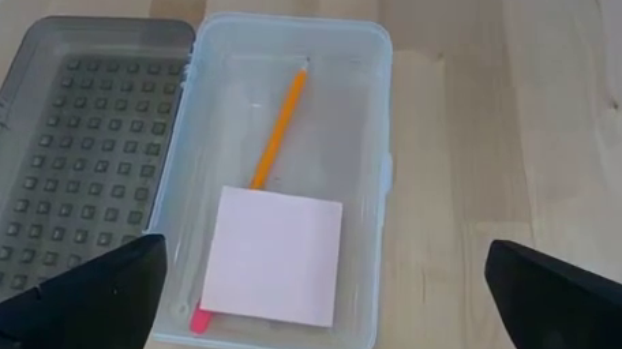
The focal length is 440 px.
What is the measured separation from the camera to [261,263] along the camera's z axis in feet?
0.86

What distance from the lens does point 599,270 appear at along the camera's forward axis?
0.881 feet

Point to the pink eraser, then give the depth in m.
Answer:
[202,322], 0.253 m

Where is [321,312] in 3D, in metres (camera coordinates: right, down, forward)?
(0.006, 0.080, 0.255)

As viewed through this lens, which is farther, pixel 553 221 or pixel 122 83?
pixel 122 83

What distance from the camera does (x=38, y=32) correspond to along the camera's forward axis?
326 millimetres

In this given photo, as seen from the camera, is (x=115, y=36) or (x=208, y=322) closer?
(x=208, y=322)

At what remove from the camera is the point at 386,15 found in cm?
35.1

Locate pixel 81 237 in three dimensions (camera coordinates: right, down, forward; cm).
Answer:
(-15.3, 4.2, 28.4)

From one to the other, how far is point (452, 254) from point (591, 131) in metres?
0.13

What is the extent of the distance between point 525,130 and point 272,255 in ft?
0.63

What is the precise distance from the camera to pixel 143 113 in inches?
12.64

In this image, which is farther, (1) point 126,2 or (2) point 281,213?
(1) point 126,2

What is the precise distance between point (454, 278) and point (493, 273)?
172 mm

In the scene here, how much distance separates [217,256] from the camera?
0.26 m

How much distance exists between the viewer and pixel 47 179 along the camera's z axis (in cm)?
30.2

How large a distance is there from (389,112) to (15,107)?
271 millimetres

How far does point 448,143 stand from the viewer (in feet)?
1.00
